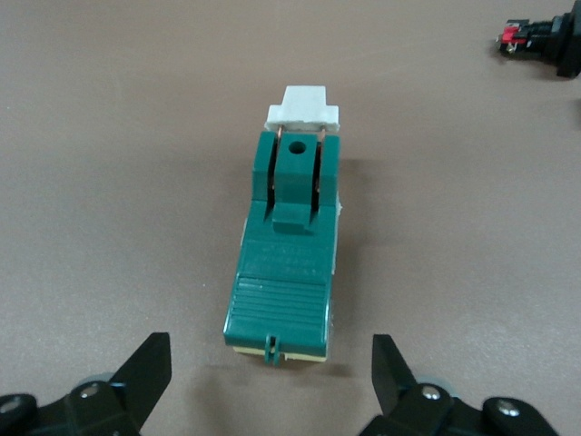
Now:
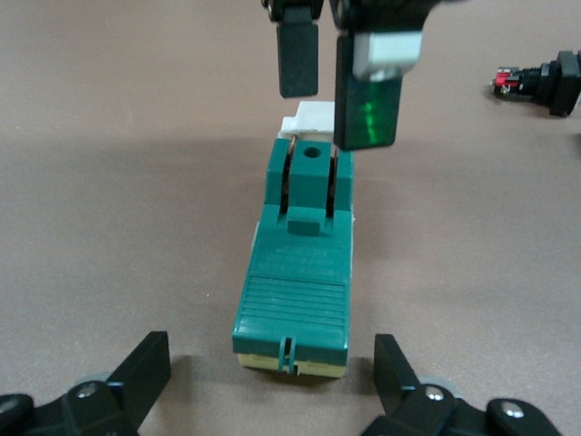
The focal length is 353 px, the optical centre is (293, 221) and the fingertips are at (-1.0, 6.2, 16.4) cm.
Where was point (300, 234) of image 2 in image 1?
[285, 233]
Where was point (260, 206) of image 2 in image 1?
[249, 200]
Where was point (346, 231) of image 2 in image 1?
[329, 227]
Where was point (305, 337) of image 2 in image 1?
[288, 335]
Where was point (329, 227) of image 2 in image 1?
[313, 224]
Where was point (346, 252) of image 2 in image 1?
[328, 251]
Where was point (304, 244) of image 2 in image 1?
[289, 244]
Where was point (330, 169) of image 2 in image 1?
[315, 163]
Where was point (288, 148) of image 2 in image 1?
[274, 139]
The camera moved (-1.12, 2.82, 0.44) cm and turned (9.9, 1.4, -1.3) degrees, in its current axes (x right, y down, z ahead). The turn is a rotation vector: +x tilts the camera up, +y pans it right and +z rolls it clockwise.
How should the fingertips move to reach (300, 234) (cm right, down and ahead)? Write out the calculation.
In image 1: (285, 233)
Lens distortion: small
Without the rotation = (285, 233) rotated by (-9.9, -1.4, 1.3) degrees = (275, 295)
Parallax in y = 295 - 234 = 61 px
Pixels from centre = 295 - 221 = 74 px
Depth = (focal length * move down - pixels from centre * move ahead) / parallax = (353 * 2.82 - 74 * 0.44) / 61 = (995.46 - 32.56) / 61 = 962.9 / 61 = 15.8 cm
Right of the camera = (x - centre x) * depth / focal length = (300 - 293) * 15.8 / 353 = 0.3 cm
Down from the camera = (y - centre y) * depth / focal length = (234 - 221) * 15.8 / 353 = 0.6 cm
From the fingertips = (right, down, depth) - fingertips = (0.3, 0.6, 15.8) - (-1.0, 6.2, 16.4) = (1.3, -5.6, -0.6) cm
Would closing now pinch that exact spot? no
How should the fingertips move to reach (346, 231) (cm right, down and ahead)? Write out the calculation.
In image 1: (329, 227)
Lens distortion: small
Without the rotation = (329, 227) rotated by (-9.9, -1.4, 1.3) degrees = (320, 289)
Parallax in y = 289 - 231 = 58 px
Pixels from centre = 289 - 221 = 68 px
Depth = (focal length * move down - pixels from centre * move ahead) / parallax = (353 * 2.82 - 68 * 0.44) / 58 = (995.46 - 29.92) / 58 = 965.54 / 58 = 16.6 cm
Right of the camera = (x - centre x) * depth / focal length = (346 - 293) * 16.6 / 353 = 2.5 cm
Down from the camera = (y - centre y) * depth / focal length = (231 - 221) * 16.6 / 353 = 0.5 cm
From the fingertips = (right, down, depth) - fingertips = (2.5, 0.5, 16.6) - (-1.0, 6.2, 16.4) = (3.5, -5.7, 0.2) cm
Would closing now pinch that exact spot? no
